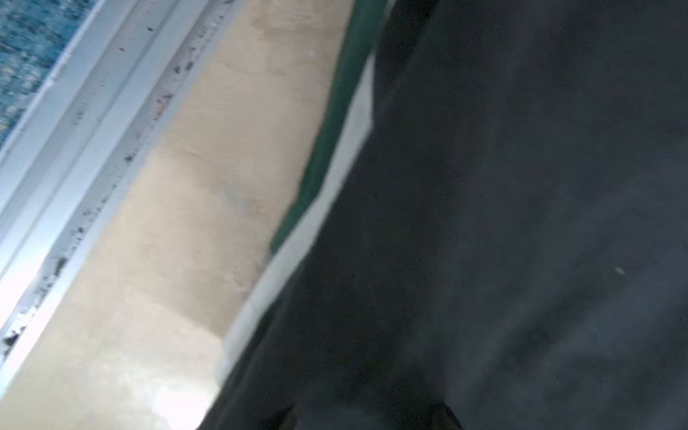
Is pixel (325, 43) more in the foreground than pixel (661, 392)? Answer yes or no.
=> No.
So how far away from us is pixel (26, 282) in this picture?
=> 15.2 cm.
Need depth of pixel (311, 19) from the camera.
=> 15.1 cm.
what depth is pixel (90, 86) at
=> 15.0 cm.
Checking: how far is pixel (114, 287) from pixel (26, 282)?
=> 3.4 cm.
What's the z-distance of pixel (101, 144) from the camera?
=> 15.0 cm.
